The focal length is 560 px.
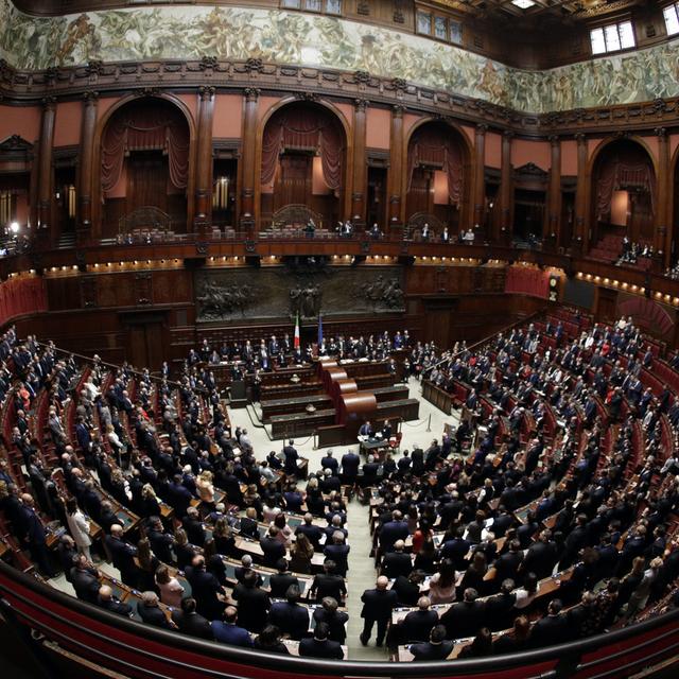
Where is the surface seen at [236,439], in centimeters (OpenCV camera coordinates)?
(-255, 247, 1388)

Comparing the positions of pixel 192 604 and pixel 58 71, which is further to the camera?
pixel 58 71

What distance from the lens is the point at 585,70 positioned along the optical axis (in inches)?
960

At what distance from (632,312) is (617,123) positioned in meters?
8.21

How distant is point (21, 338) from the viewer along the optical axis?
18406mm

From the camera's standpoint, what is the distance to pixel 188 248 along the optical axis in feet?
66.9

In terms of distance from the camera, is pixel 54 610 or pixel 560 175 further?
pixel 560 175

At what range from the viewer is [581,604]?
5.37m

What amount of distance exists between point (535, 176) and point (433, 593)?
2378 centimetres

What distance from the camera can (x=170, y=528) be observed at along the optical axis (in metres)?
8.54

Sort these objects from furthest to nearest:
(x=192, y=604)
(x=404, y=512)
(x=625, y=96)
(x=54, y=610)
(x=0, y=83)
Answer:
(x=625, y=96), (x=0, y=83), (x=404, y=512), (x=192, y=604), (x=54, y=610)

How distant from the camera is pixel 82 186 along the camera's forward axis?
2033cm

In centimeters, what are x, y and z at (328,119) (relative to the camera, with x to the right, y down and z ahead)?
(-46, -905, 2319)

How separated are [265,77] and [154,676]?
72.1 feet

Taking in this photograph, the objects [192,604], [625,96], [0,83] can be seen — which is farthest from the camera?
[625,96]

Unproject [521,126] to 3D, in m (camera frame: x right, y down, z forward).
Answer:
(8.43, -9.86, 26.12)

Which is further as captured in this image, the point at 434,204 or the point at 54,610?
the point at 434,204

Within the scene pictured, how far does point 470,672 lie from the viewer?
242 cm

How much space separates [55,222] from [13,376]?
8738 mm

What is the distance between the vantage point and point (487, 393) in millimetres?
17625

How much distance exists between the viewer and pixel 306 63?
21.7 metres

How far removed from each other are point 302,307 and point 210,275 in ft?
12.4

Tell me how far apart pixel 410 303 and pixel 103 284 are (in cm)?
1225
